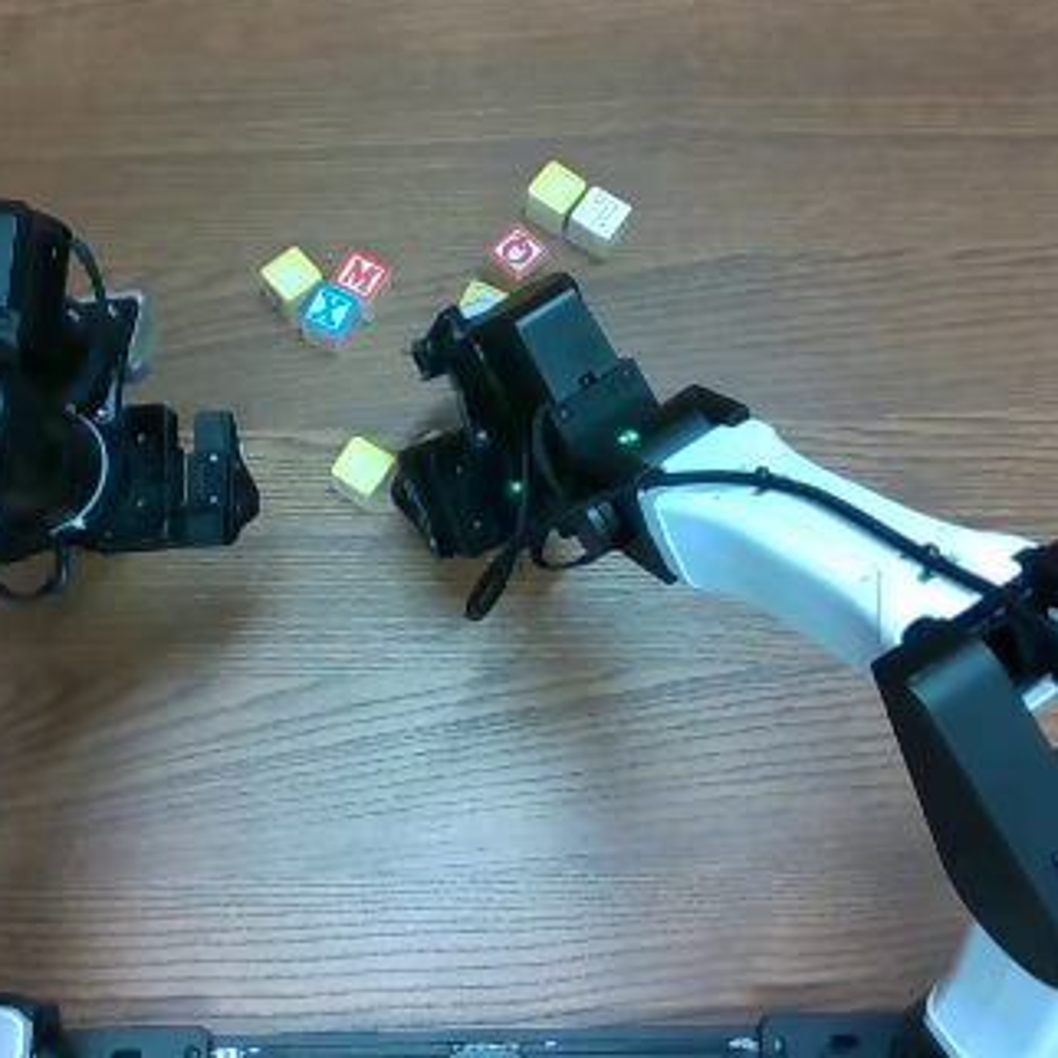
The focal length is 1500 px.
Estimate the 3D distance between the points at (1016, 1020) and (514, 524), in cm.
34.9
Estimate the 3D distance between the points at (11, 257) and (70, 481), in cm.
10.6
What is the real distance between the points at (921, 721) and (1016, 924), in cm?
8.2
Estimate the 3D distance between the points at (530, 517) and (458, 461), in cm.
5.2
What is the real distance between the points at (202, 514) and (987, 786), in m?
0.38
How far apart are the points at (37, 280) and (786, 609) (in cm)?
33.5
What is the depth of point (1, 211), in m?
0.61
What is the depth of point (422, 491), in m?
0.83
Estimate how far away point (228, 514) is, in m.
0.71
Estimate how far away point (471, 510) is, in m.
0.82
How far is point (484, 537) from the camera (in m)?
0.82
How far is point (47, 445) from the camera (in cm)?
64.2
